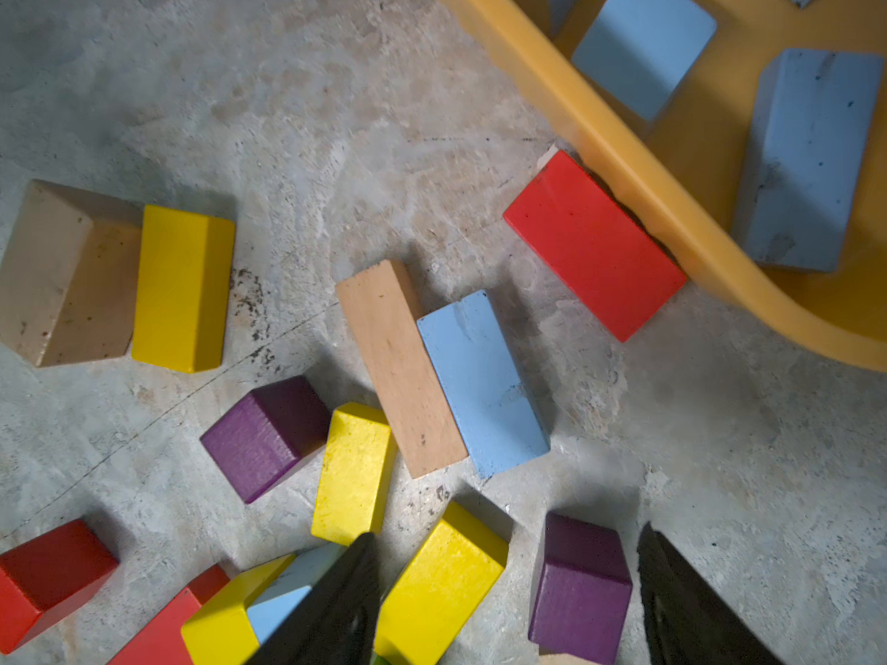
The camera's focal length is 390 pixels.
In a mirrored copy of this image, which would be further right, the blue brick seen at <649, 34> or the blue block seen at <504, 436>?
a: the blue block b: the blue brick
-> a: the blue block
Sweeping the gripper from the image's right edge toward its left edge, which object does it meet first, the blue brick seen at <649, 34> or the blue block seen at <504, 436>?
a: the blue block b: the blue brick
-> b: the blue brick
